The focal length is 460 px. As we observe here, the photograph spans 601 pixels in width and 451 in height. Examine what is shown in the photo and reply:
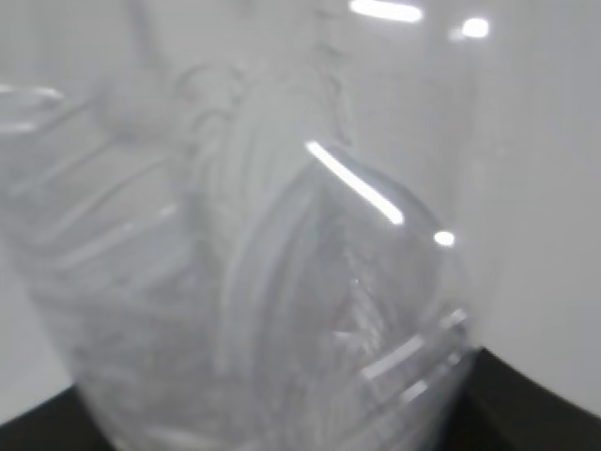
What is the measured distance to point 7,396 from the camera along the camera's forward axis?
0.270m

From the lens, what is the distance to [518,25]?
0.385m

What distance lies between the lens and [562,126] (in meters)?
0.352

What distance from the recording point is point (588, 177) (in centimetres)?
33.5

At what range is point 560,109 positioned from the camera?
0.357 meters

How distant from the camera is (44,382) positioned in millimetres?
295

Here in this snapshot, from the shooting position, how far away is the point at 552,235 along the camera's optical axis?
32.7 centimetres

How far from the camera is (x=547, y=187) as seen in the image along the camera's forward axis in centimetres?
33.9

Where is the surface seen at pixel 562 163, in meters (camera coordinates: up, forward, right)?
(0.034, 0.343, 0.192)

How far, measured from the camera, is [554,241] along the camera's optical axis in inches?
12.80
